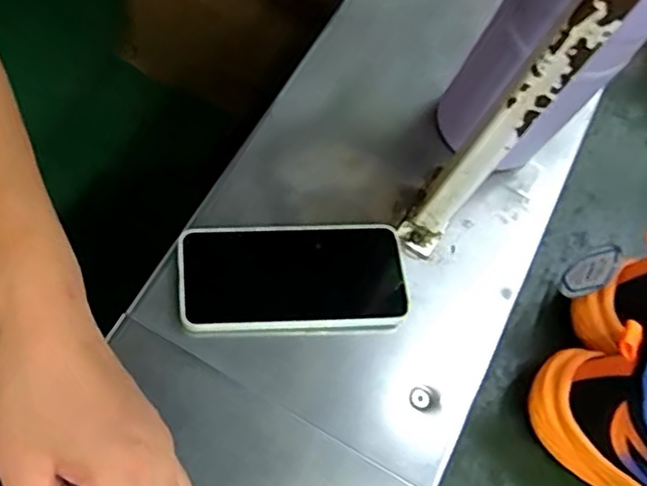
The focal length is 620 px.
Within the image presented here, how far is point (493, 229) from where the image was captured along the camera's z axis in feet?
1.69

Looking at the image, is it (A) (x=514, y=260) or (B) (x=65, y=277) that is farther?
(A) (x=514, y=260)

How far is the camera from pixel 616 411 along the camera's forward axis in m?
0.40

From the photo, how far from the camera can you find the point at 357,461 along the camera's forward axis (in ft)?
1.33

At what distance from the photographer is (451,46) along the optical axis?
1.956 ft

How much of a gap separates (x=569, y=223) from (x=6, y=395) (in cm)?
47.1

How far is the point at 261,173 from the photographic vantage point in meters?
0.49

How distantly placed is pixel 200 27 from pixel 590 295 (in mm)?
845

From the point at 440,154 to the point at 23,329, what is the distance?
38.7 cm

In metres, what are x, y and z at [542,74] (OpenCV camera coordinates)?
(0.109, -0.085, 0.349)

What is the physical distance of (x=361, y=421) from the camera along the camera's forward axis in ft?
1.38

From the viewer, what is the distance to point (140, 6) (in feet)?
3.77

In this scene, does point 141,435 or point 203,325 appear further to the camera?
point 203,325

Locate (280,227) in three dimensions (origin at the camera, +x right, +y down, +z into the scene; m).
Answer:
(-0.033, -0.011, 0.462)

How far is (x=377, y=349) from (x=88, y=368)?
25.6 cm

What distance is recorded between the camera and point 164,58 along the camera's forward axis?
122.9cm

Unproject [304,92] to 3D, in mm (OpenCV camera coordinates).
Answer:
(-19, -126, 544)

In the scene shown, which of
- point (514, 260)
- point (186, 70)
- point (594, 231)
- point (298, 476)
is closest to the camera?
point (298, 476)

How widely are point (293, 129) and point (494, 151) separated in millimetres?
172

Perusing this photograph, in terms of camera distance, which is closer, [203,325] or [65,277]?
[65,277]

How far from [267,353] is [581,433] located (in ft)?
0.69

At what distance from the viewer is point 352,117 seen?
541 millimetres

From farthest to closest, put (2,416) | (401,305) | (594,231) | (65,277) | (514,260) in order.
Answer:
(594,231) > (514,260) > (401,305) > (65,277) > (2,416)
